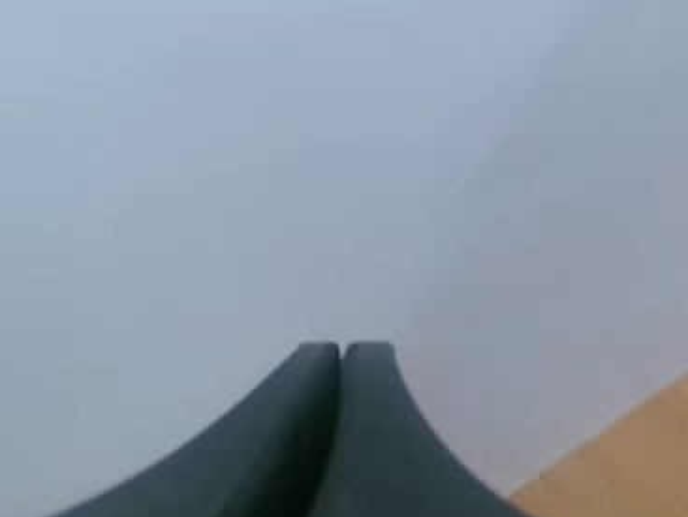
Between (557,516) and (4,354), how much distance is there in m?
0.382

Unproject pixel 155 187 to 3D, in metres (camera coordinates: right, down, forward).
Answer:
(-0.095, -0.037, 0.384)

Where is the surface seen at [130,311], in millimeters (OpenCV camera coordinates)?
(-112, 27, 408)

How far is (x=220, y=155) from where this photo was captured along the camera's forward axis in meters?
0.388

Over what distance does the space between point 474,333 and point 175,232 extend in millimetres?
212

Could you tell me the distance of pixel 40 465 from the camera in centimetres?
42.8

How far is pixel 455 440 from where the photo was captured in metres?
0.528

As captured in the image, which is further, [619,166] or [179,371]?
[619,166]

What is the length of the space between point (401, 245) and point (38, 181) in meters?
0.200

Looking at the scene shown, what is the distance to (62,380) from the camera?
412mm

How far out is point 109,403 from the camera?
426 millimetres

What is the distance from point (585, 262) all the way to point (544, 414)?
12.6 cm

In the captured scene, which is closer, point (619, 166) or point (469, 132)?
point (469, 132)

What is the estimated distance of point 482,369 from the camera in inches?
20.10

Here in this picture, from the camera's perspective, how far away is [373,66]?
15.61 inches

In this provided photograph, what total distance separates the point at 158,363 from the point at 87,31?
0.600ft

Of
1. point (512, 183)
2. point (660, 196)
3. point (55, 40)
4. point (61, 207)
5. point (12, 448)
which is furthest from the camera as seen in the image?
point (660, 196)

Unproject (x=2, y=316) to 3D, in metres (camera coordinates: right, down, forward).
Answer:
(-0.168, 0.028, 0.387)

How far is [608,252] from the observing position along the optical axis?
50.8 centimetres

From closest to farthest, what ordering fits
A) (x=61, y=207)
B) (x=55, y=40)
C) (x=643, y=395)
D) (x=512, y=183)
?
(x=55, y=40), (x=61, y=207), (x=512, y=183), (x=643, y=395)

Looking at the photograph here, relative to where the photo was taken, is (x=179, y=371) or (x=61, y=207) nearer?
(x=61, y=207)

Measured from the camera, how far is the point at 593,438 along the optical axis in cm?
57.4

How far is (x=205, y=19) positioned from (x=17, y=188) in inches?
4.72
